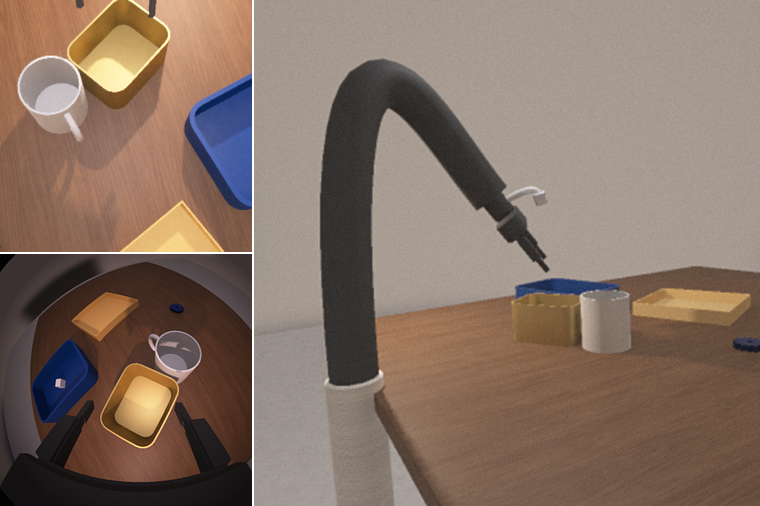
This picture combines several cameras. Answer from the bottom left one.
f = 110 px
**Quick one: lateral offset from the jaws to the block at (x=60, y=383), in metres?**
Approximately 0.247 m left.

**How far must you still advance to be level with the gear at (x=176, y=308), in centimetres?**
Around 30.2 cm to go.

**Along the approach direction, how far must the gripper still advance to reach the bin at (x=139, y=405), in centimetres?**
About 12.7 cm.

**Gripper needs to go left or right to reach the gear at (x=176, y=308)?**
Right!

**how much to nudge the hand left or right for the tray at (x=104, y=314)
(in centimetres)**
13.4 cm left, more or less.

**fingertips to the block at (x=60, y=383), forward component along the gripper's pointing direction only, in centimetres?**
16.6 cm ahead.

